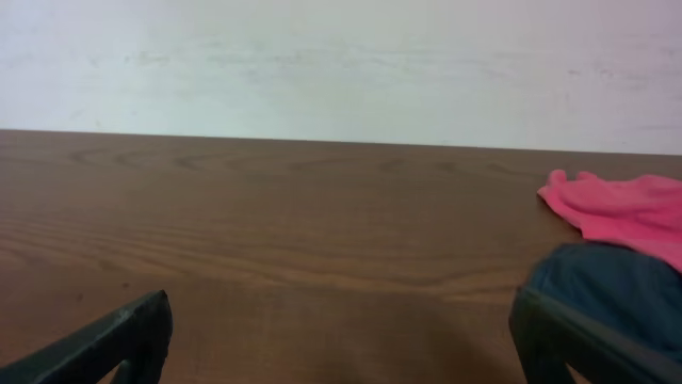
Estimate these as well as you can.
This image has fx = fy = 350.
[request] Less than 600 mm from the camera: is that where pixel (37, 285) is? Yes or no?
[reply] yes
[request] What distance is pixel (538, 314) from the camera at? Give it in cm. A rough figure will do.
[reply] Seen from the camera, pixel (538, 314) lies at a depth of 8 cm.
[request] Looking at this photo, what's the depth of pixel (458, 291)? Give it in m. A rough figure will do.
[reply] The camera is separated from pixel (458, 291) by 0.32 m.
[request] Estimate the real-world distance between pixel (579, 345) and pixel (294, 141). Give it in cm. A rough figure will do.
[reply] The straight-line distance between pixel (579, 345) and pixel (294, 141) is 57 cm.
